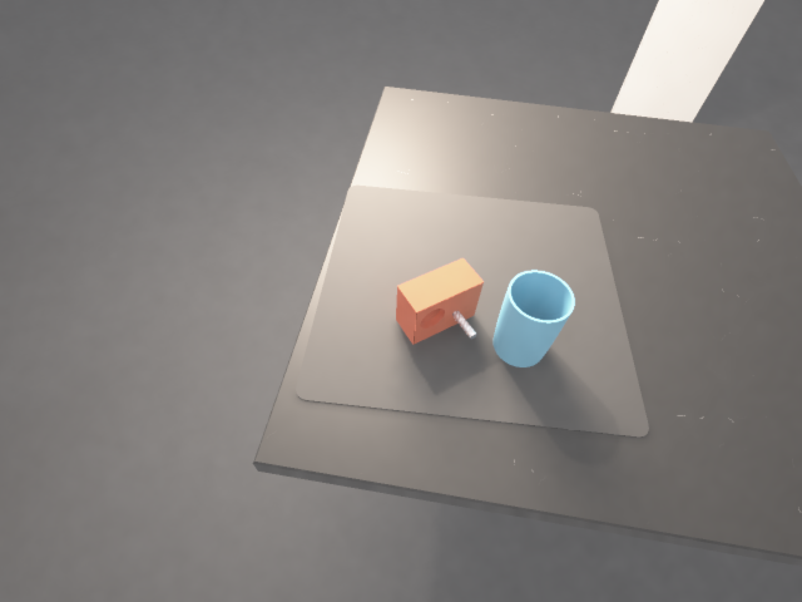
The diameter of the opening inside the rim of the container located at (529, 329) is 6.1 centimetres.
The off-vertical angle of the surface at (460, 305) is 1°.
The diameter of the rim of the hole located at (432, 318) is 3.2 centimetres.
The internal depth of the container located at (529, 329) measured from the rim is 9.1 centimetres.
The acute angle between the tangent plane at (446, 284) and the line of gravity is 90°.
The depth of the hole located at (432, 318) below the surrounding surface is 0.8 centimetres.
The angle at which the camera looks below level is 53°.
